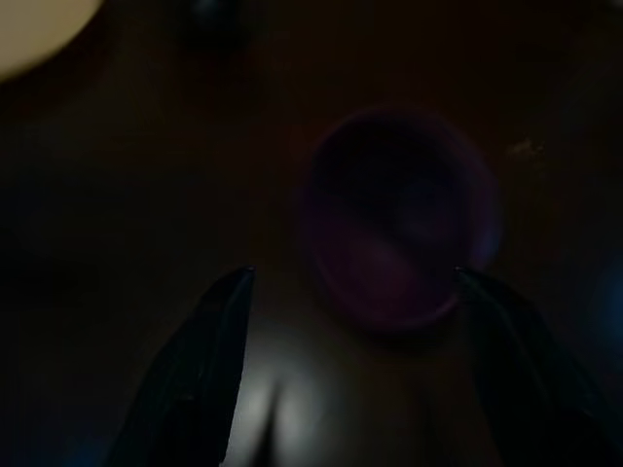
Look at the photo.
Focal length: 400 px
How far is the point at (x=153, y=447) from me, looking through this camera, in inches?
around 3in
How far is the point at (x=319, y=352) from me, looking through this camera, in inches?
around 7in
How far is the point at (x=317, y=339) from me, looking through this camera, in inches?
around 7in
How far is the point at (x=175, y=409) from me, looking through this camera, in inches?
around 3in
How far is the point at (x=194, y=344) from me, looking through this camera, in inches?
around 3in
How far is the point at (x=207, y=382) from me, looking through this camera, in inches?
around 3in
